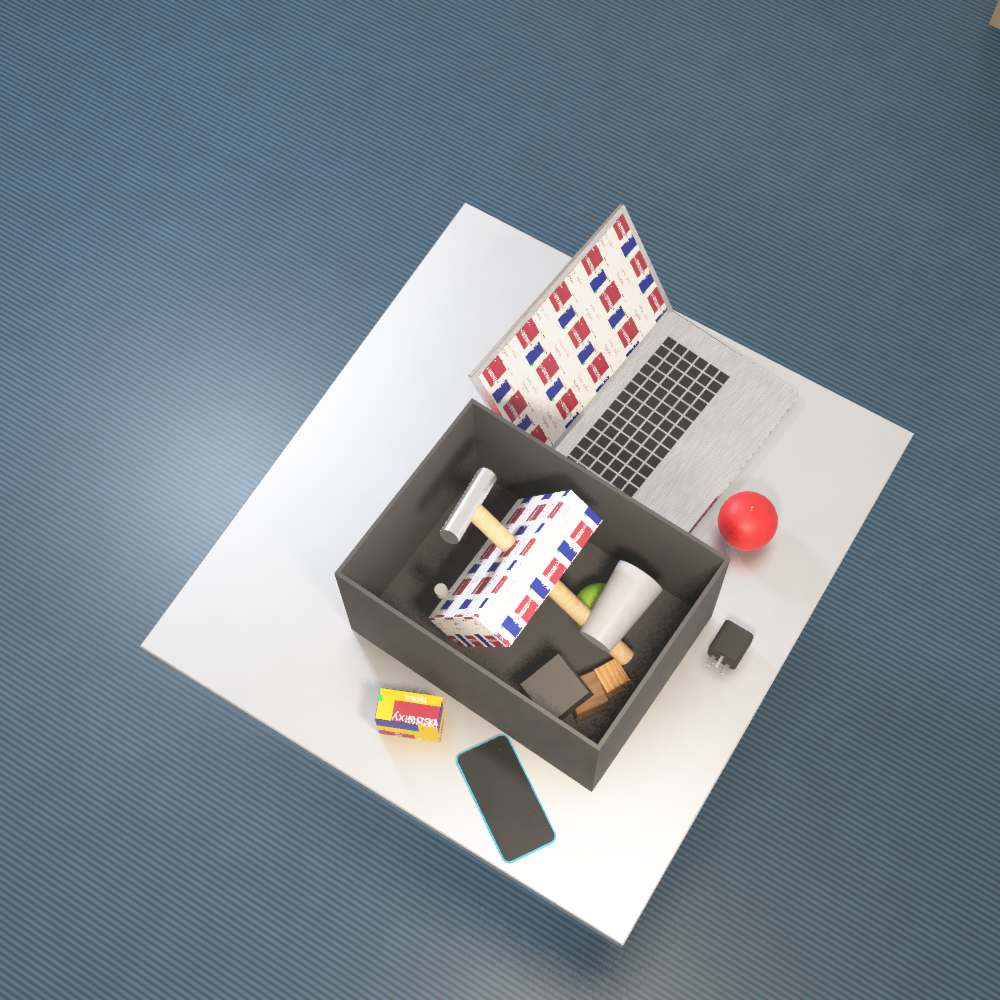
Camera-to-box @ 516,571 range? 2.00 m
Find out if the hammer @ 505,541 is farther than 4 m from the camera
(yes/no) no
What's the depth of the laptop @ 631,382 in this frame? 2.35 m
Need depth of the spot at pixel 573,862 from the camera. 2.08 m
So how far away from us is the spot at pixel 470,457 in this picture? 2.24 m
